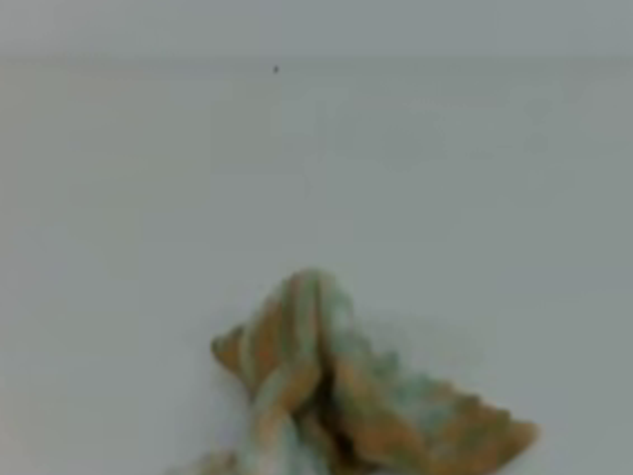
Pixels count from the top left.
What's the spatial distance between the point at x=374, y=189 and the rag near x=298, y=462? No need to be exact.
18 centimetres
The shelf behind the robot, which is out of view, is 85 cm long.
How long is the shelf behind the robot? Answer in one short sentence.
The shelf is 85 cm long.
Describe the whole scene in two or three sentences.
A crumpled cloth with orange-brown and pale green colouring lies on a plain, light grey surface. It sits at the bottom of the view and is partly cut off by the edge. The rest of the surface is almost empty apart from a tiny dark speck near the top.
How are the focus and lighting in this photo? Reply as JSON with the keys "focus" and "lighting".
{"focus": "blurry", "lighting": "dim and soft"}
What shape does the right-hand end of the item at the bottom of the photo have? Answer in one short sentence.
It tapers to a roughly triangular corner.
